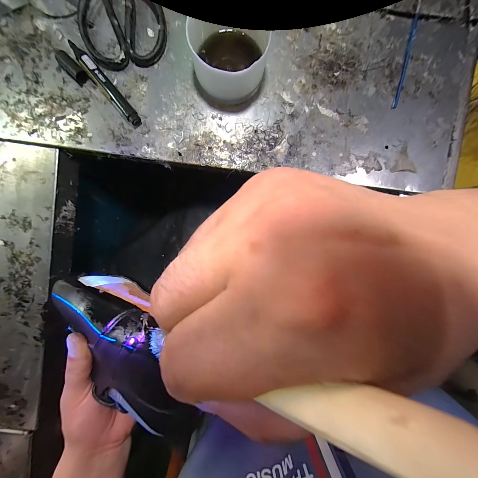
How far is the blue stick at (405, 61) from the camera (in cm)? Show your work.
Opposite edges: (417, 14), (394, 108)
Actual span across the view ≈ 13.7 cm
Span in the image = √((417 - 394)² + (108 - 14)²) = 97 px
Focal length ≈ 200 px
Distance from the camera = focal length × actual span / span in the image = 200 × 13.7 / 97 = 28.2 cm
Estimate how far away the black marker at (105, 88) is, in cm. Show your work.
Opposite edges: (68, 40), (139, 125)
Actual span across the view ≈ 14.6 cm
Span in the image = √((139 - 68)² + (125 - 40)²) = 111 px
Distance from the camera = focal length × actual span / span in the image = 200 × 14.6 / 111 = 26.3 cm
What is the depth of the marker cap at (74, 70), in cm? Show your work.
Opposite edges: (55, 51), (86, 82)
Actual span across the view ≈ 5.6 cm
Span in the image = √((86 - 55)² + (82 - 51)²) = 44 px
Distance from the camera = focal length × actual span / span in the image = 200 × 5.6 / 44 = 25.5 cm
